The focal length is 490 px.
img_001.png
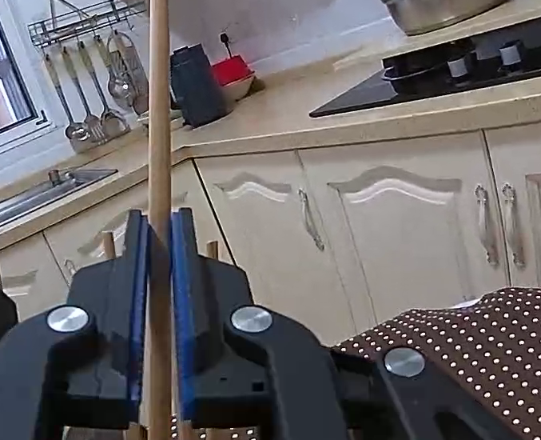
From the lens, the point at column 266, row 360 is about 7.9 cm away.
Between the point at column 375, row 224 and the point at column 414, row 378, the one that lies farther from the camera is the point at column 375, row 224.
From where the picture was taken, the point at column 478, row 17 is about 74.9 cm away.
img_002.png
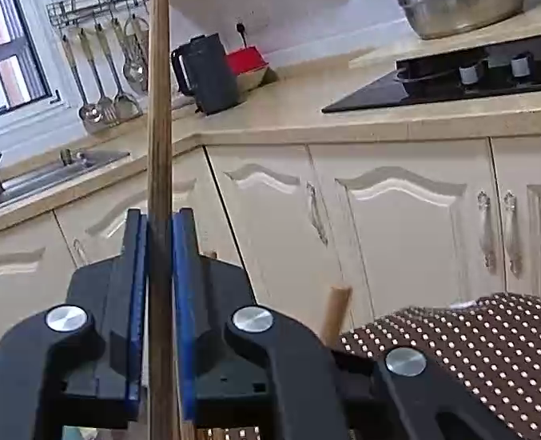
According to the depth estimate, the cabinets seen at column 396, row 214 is 85.9 cm from the camera.
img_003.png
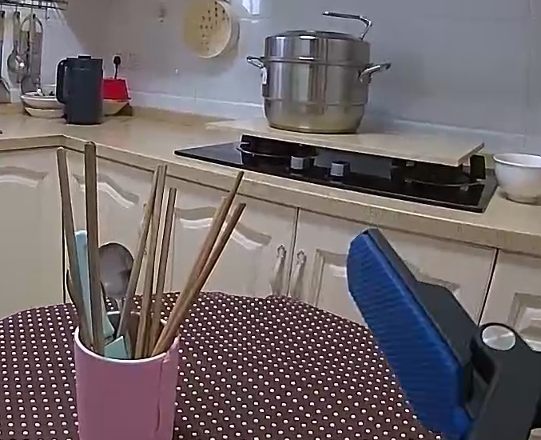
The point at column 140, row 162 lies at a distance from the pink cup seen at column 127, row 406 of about 92.9 cm.
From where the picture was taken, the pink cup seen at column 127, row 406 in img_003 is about 33.3 cm away.
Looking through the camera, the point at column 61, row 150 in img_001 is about 159.0 cm away.
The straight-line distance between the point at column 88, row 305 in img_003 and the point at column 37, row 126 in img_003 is 132.3 cm.
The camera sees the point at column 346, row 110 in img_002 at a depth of 92.3 cm.
